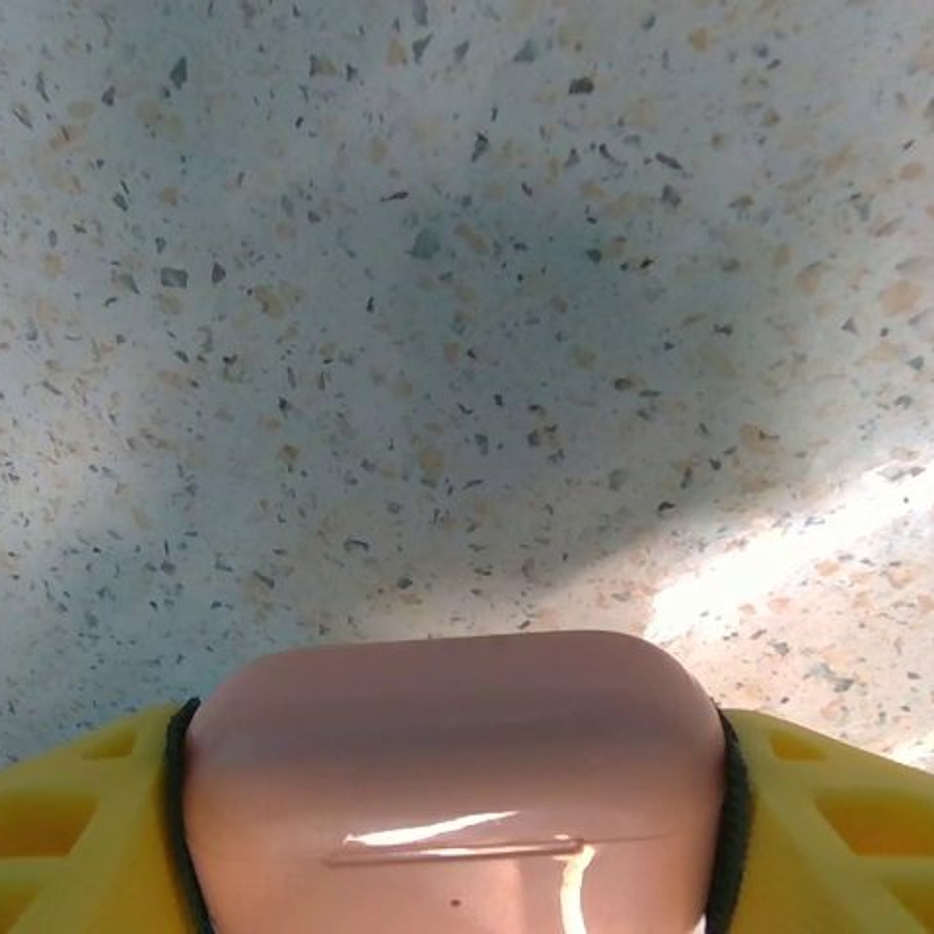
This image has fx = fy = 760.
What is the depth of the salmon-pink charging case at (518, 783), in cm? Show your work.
Real size: about 5.1 cm
Opposite edges: (185, 783), (722, 783)
Size in pixels = 722 - 185 = 537 px
Distance = focal length * real size / size in pixels = 760 * 5.1 / 537 = 7.2 cm
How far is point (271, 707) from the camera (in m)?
0.079
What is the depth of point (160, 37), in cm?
9.8
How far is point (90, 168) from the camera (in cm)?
11.0
